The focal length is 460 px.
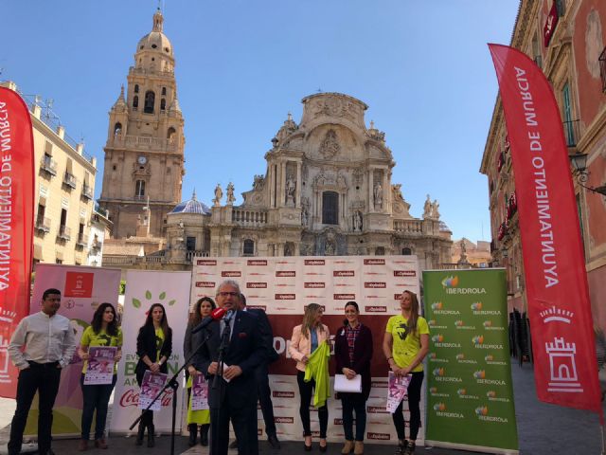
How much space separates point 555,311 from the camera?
556 centimetres

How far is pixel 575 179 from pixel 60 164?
24883 mm

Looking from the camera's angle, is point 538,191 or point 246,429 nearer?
point 246,429

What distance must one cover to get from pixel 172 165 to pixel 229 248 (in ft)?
70.5

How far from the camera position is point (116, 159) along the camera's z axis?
4988cm

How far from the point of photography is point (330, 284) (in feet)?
24.3

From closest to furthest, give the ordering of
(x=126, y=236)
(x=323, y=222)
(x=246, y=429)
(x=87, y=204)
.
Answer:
(x=246, y=429) < (x=87, y=204) < (x=323, y=222) < (x=126, y=236)

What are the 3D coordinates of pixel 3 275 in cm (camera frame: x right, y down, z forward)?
(-427, 68, 662)

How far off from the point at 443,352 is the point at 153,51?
60.4 metres

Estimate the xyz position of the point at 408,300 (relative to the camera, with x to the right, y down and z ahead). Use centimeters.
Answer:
(138, 95, 609)

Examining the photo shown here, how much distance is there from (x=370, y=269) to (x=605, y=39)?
832cm

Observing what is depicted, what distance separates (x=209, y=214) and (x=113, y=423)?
29.6 m

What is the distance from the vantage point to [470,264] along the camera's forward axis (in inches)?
1512

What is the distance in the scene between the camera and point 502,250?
23.0 m

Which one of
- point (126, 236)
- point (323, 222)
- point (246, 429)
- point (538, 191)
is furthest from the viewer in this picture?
point (126, 236)

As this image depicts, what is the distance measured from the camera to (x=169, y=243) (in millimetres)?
34844

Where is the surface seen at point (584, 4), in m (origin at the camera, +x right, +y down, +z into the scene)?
(7.25, -5.74, 11.96)

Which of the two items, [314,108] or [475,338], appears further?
[314,108]

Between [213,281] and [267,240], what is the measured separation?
2629cm

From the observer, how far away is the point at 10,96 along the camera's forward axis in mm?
7176

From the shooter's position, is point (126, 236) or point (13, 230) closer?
point (13, 230)

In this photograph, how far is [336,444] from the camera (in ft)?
22.1

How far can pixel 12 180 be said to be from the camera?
6.89 meters
